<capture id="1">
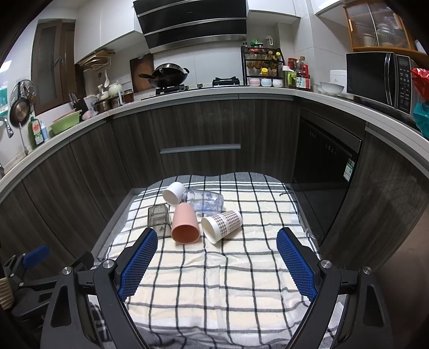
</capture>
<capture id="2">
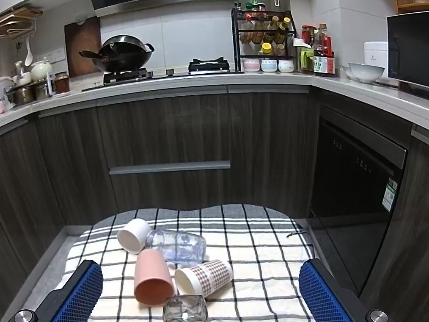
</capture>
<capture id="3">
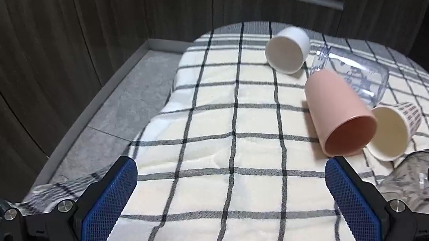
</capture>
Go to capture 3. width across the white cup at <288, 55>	6.5 cm.
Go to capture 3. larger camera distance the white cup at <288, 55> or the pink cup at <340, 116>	The white cup.
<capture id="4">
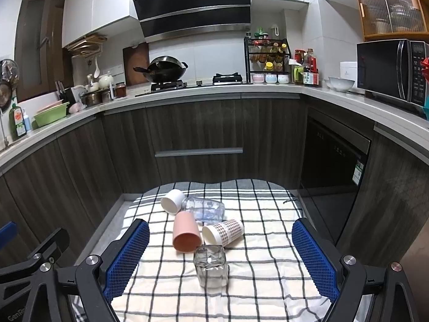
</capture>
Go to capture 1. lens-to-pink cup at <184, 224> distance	38.2 cm.
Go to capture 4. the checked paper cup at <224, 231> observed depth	44.0 cm.
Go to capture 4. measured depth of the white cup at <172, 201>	56.2 cm.
